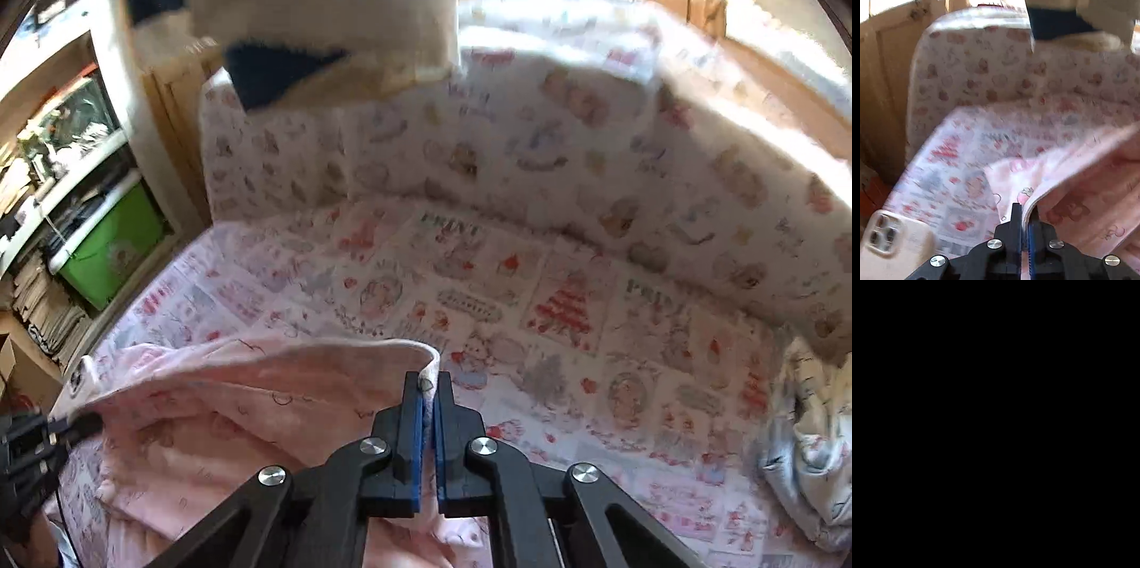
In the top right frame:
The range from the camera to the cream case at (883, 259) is 113 mm.
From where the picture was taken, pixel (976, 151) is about 243 mm away.
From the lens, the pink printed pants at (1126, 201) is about 142 mm away.
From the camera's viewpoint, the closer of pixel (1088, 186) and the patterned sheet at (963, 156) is pixel (1088, 186).
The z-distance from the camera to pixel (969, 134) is 273 mm.
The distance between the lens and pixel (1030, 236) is 80 mm.
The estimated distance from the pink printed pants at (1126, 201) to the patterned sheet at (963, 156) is 199 mm.
